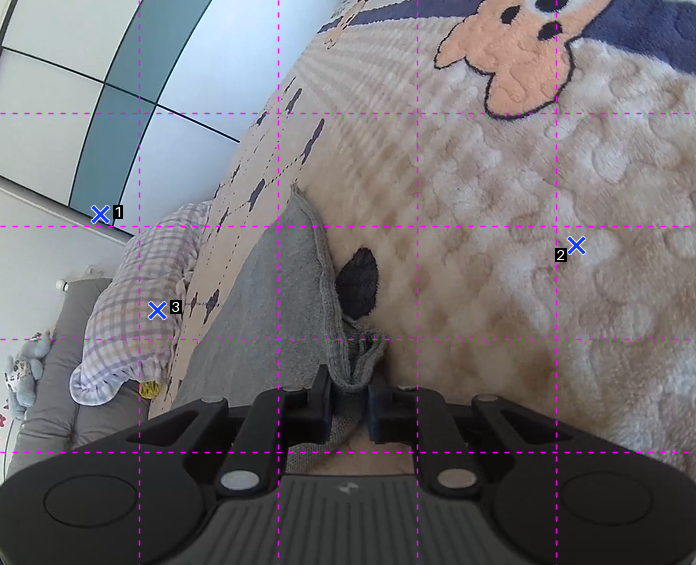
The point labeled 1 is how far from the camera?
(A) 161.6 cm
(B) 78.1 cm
A
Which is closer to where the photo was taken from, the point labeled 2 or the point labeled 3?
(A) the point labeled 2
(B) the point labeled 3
A
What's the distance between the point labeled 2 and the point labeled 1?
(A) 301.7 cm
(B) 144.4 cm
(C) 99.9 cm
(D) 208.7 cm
D
